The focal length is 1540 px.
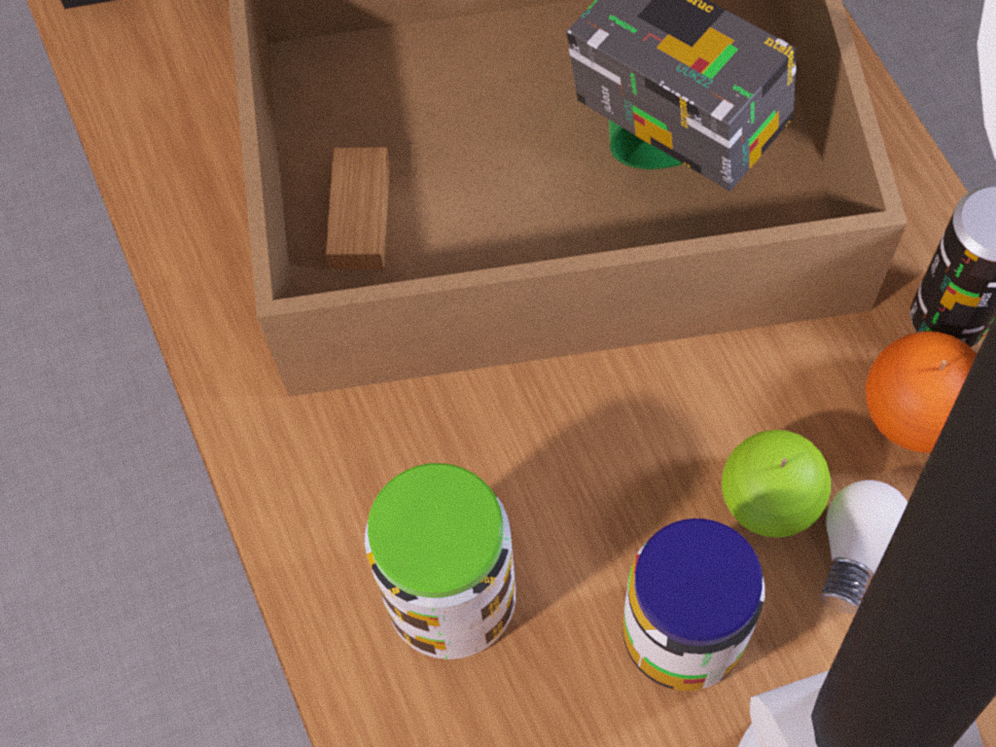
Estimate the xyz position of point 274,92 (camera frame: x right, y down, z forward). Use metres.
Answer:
(-0.165, -0.207, 1.136)

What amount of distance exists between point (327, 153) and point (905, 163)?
0.414 metres

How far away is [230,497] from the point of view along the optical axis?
1009 millimetres

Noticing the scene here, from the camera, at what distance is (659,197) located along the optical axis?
1.087 metres

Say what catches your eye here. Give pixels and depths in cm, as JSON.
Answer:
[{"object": "box", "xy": [686, 80], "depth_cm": 93.6}, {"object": "bulb", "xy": [858, 540], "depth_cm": 93.6}]

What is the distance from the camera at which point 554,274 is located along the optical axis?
934 millimetres

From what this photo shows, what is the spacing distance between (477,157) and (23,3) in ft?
4.192

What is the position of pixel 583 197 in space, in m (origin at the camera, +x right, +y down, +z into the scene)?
(0.060, -0.124, 1.089)

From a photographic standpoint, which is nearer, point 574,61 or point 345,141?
point 574,61

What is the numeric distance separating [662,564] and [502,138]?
386 mm

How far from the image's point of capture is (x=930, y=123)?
201.3 cm

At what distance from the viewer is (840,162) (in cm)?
103.1

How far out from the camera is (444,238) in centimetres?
108.0

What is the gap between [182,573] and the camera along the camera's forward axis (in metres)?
1.797

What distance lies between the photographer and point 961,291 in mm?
958

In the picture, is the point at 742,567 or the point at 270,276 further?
the point at 270,276

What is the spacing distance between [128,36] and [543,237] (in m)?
0.361

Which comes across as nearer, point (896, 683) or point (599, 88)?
point (896, 683)
